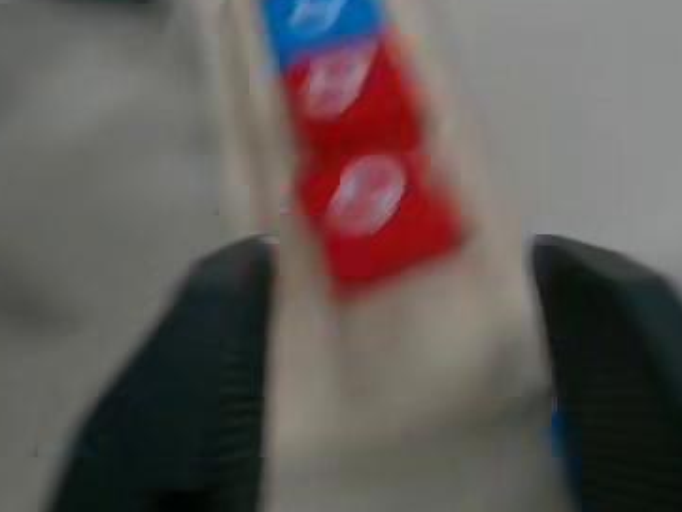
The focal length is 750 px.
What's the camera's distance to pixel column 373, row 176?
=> That's 0.167 meters.
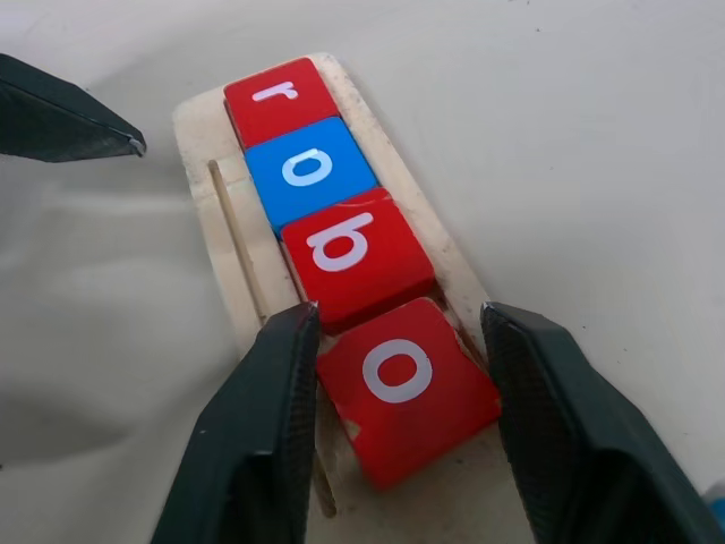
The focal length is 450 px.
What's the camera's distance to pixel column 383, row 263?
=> That's 0.106 meters.
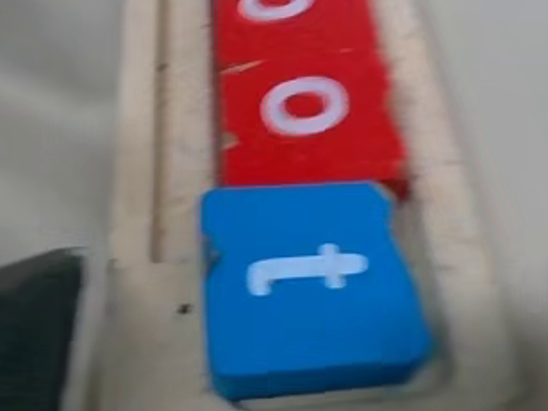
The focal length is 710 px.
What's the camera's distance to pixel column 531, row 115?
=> That's 0.126 meters.
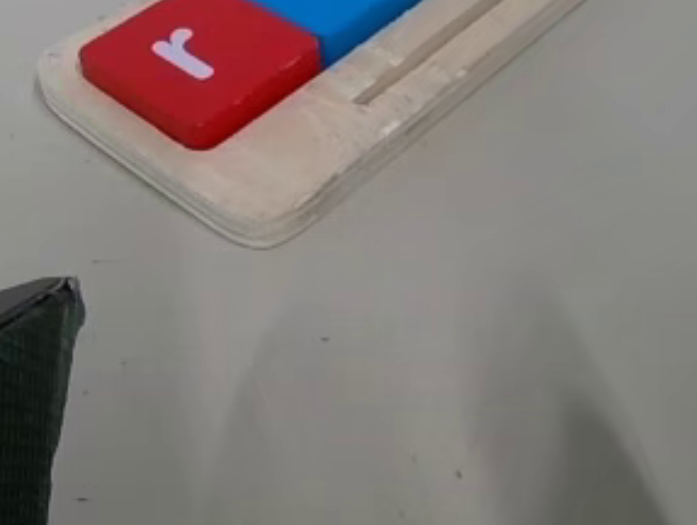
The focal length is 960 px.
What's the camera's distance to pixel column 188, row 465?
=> That's 0.123 meters.
